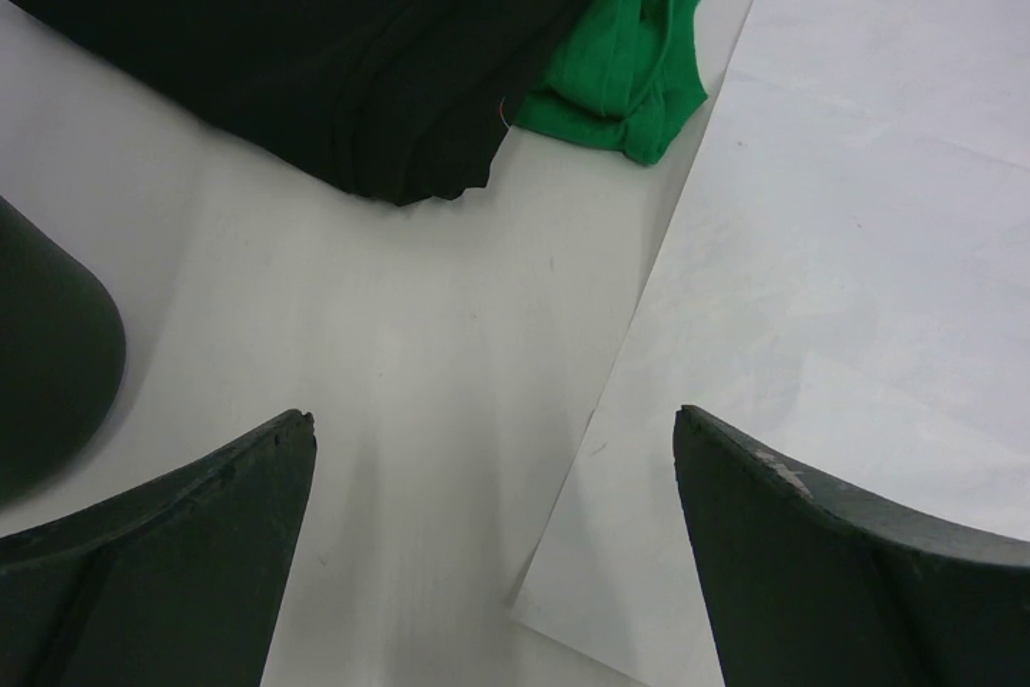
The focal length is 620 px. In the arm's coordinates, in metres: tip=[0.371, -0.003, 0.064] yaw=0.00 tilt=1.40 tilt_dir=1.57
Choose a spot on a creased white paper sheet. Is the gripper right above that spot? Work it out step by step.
Creased white paper sheet: at (867, 315)
Where the gripper would land: (492, 486)
Offset right in the picture ≈ 0.138 m
Offset up in the picture ≈ 0.062 m
Picture right, in the arm's axes = (cos(yaw), sin(yaw)) = (cos(0.00), sin(0.00)) = (1.000, 0.000)
Picture up, in the arm's axes = (-sin(yaw), cos(yaw)) = (0.000, 1.000)
Move = offset right × picture right + offset up × picture up = 0.138 × (1.000, 0.000) + 0.062 × (0.000, 1.000) = (0.138, 0.062) m
New position = tip + move = (0.371, -0.003) + (0.138, 0.062) = (0.509, 0.059) m
Distance to move = √(0.138² + 0.062²) = 0.151 m
Lined up (within 0.02 m)? 0.151 ≥ 0.02, so no
